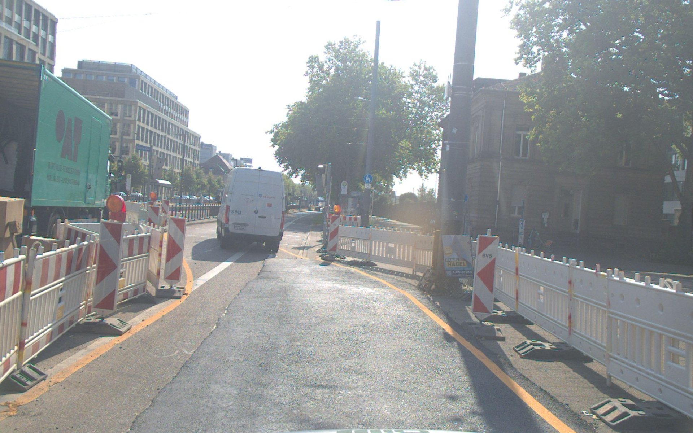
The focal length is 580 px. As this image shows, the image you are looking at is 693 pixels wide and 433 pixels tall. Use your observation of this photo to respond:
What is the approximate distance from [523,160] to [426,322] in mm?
34366

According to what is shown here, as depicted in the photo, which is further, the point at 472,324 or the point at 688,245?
the point at 688,245

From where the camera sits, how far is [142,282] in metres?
8.96

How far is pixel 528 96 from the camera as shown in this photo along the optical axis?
35.1m

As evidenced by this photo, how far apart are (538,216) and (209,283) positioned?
3251 centimetres

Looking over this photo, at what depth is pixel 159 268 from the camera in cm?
993

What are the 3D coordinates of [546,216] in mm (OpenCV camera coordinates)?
(13379, 239, 40166)

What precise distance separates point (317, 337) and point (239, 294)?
3.91 meters

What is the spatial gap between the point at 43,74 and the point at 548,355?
32.1 ft

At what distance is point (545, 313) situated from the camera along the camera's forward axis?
795cm

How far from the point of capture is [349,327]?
25.0 feet

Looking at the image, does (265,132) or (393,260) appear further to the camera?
(265,132)

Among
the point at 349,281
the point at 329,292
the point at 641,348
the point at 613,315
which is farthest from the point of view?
the point at 349,281

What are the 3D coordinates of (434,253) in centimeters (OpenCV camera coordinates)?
(206, 97, 1457)

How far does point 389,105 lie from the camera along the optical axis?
218 feet

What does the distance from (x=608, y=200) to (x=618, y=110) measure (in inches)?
417

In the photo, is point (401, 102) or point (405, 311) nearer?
point (405, 311)

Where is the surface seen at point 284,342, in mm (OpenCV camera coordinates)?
(-800, 1459, 6862)

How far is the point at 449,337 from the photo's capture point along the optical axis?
7.71m

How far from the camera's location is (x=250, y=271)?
47.0ft

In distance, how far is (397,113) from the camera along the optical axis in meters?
56.5

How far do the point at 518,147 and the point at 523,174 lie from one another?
5.50 m

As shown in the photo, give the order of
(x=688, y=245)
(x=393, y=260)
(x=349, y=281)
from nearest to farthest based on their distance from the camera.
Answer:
(x=349, y=281)
(x=393, y=260)
(x=688, y=245)
